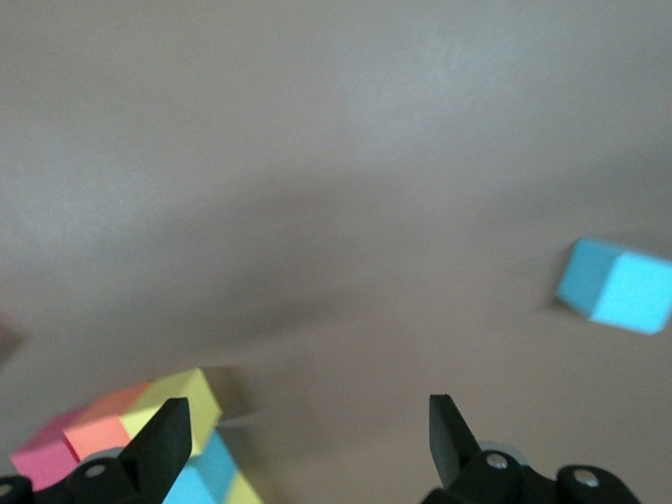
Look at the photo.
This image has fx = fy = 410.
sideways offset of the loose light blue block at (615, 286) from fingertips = 24 cm to the right
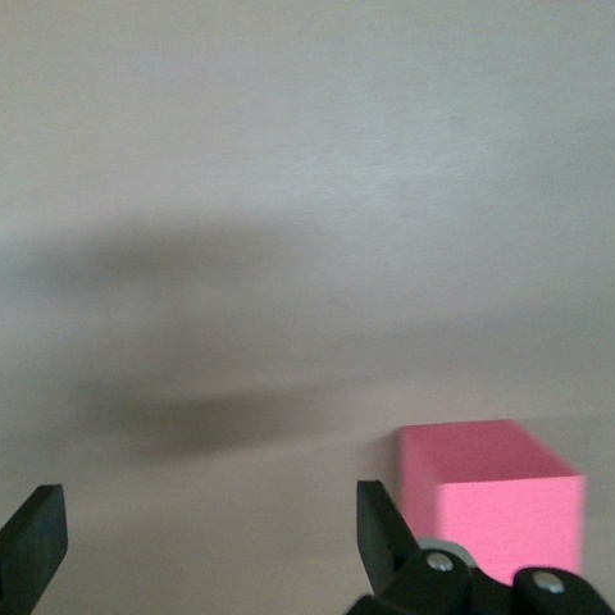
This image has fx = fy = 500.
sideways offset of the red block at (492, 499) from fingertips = 12 cm to the right
